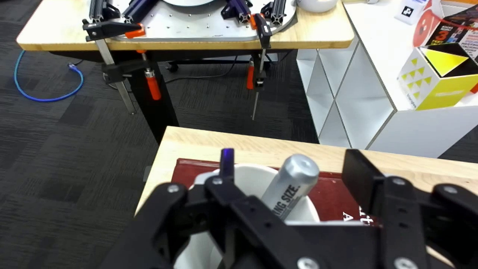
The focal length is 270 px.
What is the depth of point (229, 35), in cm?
54.6
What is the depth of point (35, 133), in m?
1.398
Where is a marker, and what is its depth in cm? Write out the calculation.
Position in the image: (289, 190)
Edge pixels: (277, 173), (305, 196)
Apparent size = √((305 − 277)² + (196 − 173)²) = 36 px
Real size ≈ 1.9 cm
Distance = focal length × real size / apparent size = 270 × 1.9 / 36 = 14.2 cm
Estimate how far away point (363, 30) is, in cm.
90.9
